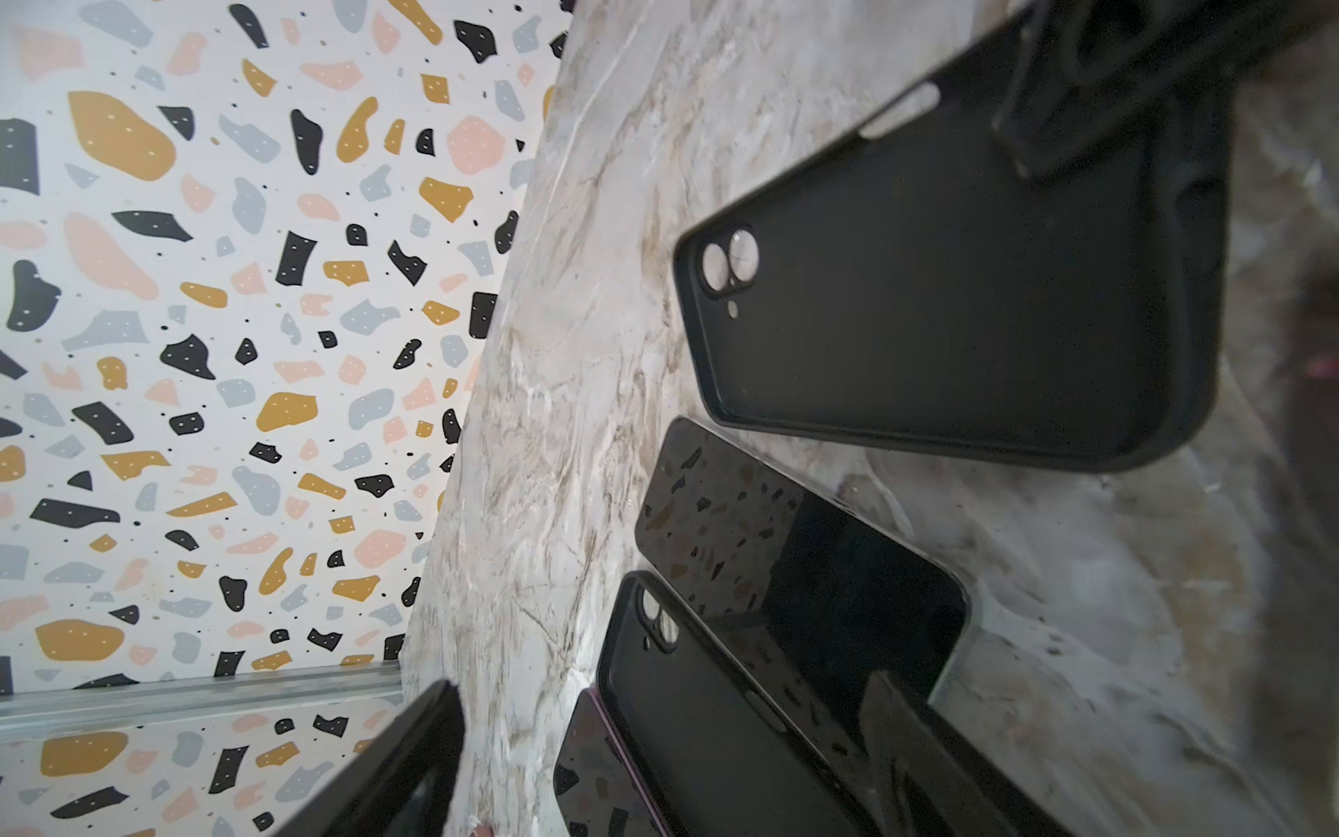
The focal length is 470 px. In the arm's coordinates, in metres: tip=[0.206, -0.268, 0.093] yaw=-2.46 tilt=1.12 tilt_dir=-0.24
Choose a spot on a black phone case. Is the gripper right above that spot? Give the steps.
Black phone case: pixel (973, 312)
Where the gripper would land: (877, 676)
Gap right in the picture ~ 0.058 m
Gap up in the picture ~ 0.076 m
Picture right, in the arm's axes = (cos(yaw), sin(yaw)) = (cos(-2.46), sin(-2.46)) = (-0.777, -0.630)
Picture up, in the arm's axes = (-sin(yaw), cos(yaw)) = (0.630, -0.777)
Move = gap right * picture right + gap up * picture up = 0.058 * (-0.777, -0.630) + 0.076 * (0.630, -0.777) = (0.003, -0.096) m
Goal = tip + move = (0.206, -0.268) + (0.003, -0.096) = (0.209, -0.364) m
Distance to move = sqrt(0.003**2 + (-0.096)**2) = 0.096 m
Lined up (within 0.02 m)? 0.096 >= 0.02, so no
